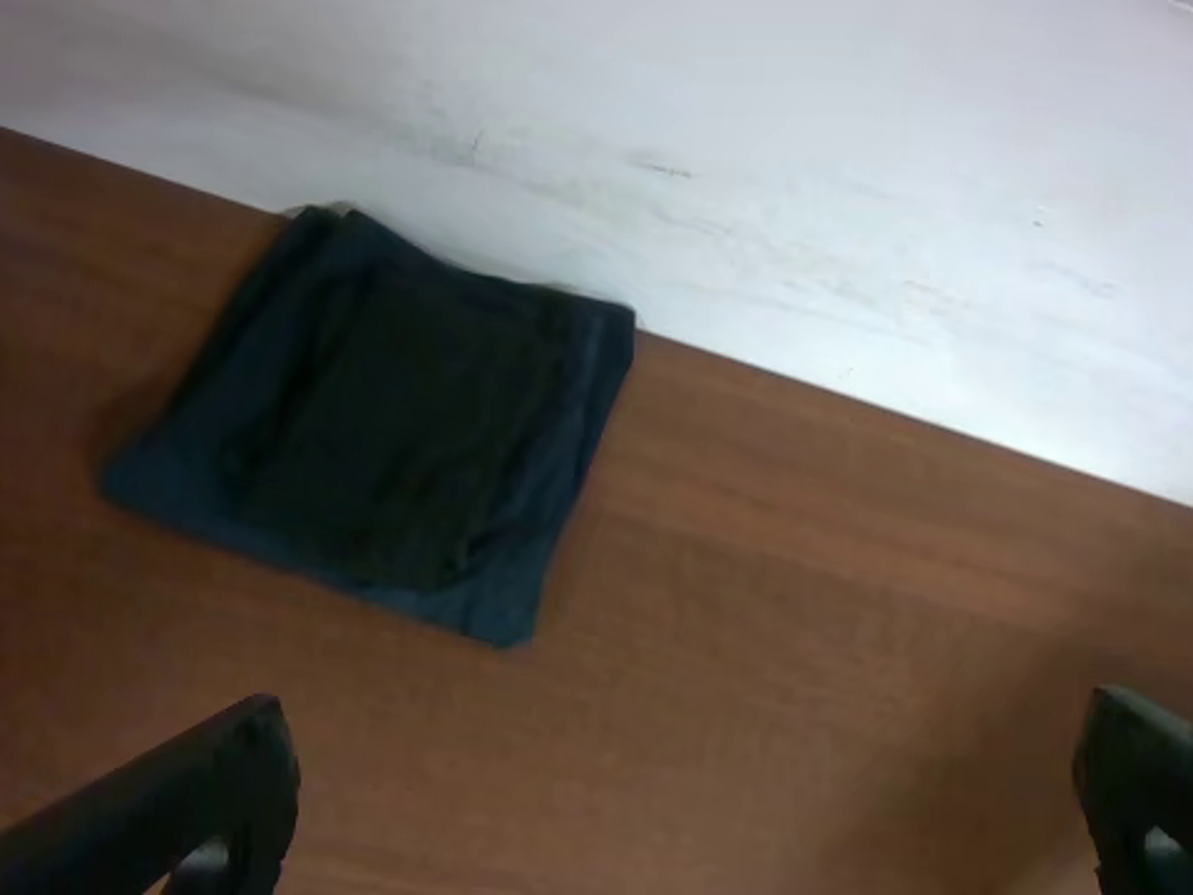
Input: Tell me if the grey-blue garment near (170, 481) would slide into a 10 centimeters opening without touching the sides.
Output: No.
Input: The dark garment near (456, 436) width, in cm? Leave out the unit.
Output: 25.3
Input: Find the depth of the grey-blue garment near (170, 481). I need it in cm. Leave out the unit.
Output: 46.2
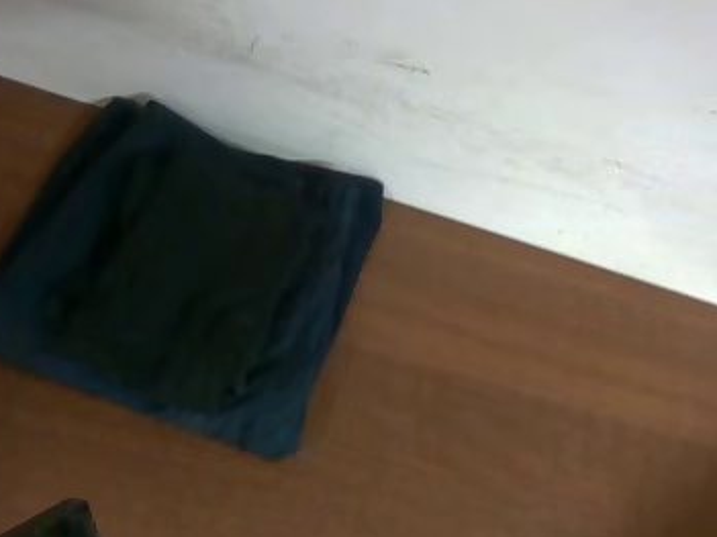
Input: Find the depth of the dark garment. I need it in cm. Leave out the unit.
Output: 49.0
